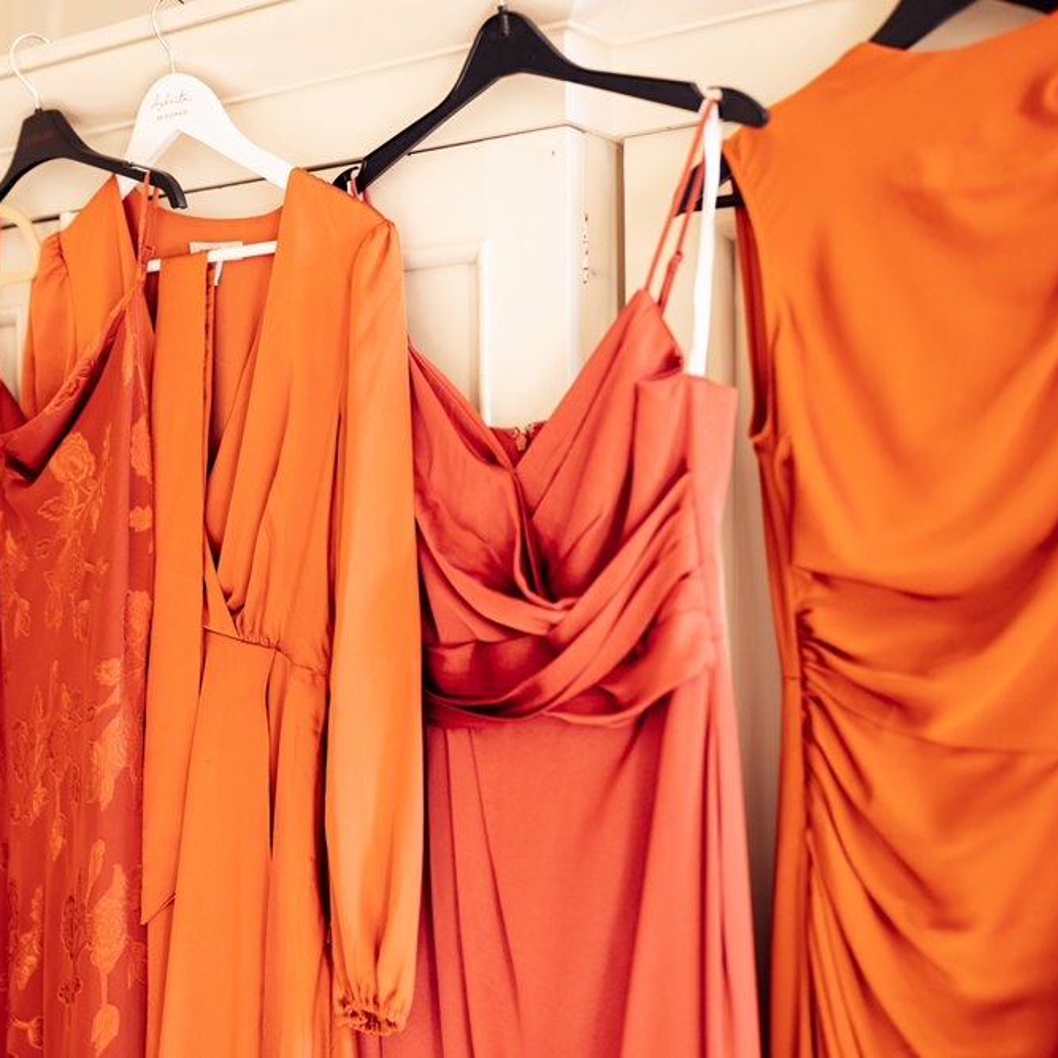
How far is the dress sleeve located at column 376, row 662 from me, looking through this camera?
5.7 feet
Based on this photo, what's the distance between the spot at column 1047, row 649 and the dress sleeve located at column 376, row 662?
1.8 feet
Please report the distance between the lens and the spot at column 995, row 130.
5.1 feet
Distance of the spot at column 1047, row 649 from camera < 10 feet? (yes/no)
yes
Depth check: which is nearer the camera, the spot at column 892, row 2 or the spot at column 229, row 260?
the spot at column 892, row 2
